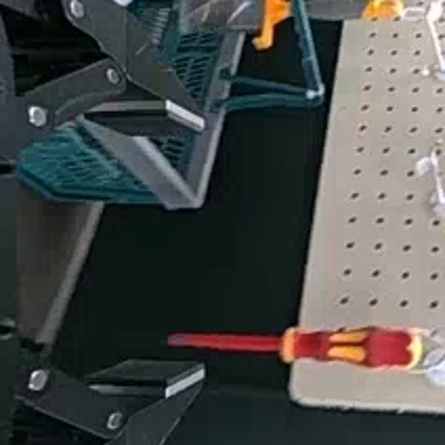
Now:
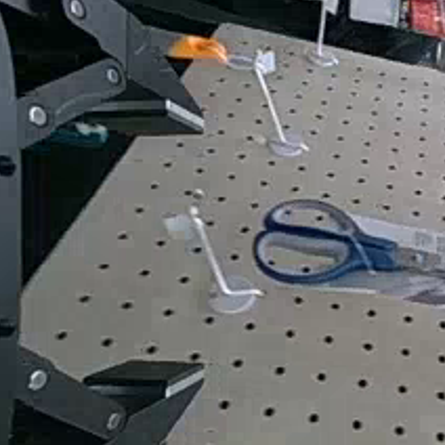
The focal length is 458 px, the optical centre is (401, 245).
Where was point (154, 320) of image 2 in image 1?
[400, 228]
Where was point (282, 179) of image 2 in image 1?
out of view
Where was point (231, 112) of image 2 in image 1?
[394, 49]
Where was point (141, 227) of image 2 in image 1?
[367, 162]
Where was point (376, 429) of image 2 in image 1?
out of view
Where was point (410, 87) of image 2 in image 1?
out of view
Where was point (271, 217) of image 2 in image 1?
out of view
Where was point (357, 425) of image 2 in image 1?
out of view
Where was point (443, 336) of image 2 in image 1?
out of view
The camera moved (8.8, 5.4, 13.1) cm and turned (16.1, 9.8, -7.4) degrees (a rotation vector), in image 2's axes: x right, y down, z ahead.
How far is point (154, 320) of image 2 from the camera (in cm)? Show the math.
Same point in image 1: (400, 228)
Lens distortion: small
Without the rotation = (400, 228) rotated by (-16.1, -9.8, 7.4) degrees = (313, 354)
Shift in x = 313 − 154 = 159 px
Pixels from centre = 313 − 401 = -88 px
Depth = (focal length × move right − pixels from centre × move ahead) ÷ shift = (458 × 8.8 − (-88) × 13.1) ÷ 159 = (4030.4 − (-1152.8)) ÷ 159 = 5183.2 ÷ 159 = 32.6 cm
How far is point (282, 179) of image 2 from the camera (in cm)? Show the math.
Same point in image 1: out of view, so can't triangulate
Depth by eye ≈ 42.8 cm
